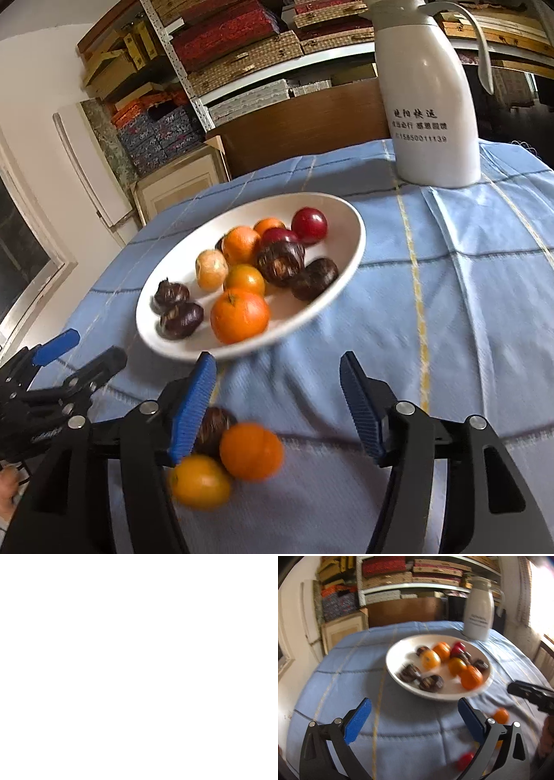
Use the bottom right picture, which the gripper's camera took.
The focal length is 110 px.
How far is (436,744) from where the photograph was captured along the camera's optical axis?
126 mm

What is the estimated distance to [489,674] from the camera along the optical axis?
18.9cm

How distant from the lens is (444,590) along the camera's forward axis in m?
0.972

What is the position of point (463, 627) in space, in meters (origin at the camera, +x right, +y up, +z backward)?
(0.232, 0.198, -0.433)

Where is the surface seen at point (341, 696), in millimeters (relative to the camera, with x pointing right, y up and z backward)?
(-168, -61, -197)

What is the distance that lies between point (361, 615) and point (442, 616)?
878 mm

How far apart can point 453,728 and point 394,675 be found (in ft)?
0.456

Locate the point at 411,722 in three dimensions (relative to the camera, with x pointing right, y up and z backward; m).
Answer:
(-0.006, -0.087, -0.159)

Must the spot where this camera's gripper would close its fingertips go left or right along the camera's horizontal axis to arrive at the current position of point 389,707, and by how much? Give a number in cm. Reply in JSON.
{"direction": "left", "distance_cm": 4.5}

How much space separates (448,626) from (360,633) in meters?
0.491

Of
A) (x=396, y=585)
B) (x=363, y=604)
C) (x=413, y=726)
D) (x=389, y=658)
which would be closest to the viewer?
(x=413, y=726)

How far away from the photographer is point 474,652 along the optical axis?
0.273m

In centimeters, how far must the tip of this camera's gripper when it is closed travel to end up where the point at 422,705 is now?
6.3

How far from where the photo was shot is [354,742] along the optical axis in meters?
0.122

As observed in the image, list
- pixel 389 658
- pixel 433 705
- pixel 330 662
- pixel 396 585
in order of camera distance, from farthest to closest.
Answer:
pixel 396 585 → pixel 330 662 → pixel 389 658 → pixel 433 705

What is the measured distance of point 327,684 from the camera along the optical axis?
219mm

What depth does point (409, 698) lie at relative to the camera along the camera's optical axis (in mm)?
196

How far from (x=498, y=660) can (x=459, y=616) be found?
3.131 ft

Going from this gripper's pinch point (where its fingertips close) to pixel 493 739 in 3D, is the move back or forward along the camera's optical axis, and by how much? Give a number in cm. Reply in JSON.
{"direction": "back", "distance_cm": 8.8}

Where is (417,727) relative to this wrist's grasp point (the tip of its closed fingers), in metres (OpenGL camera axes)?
(0.006, -0.058, -0.021)

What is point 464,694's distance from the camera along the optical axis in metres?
0.150

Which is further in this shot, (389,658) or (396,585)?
(396,585)

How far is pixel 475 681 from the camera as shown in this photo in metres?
0.169

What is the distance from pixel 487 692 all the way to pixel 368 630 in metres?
0.610

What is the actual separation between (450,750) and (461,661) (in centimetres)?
17.1

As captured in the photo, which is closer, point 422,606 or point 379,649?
point 379,649

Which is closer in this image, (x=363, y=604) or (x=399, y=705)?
(x=399, y=705)
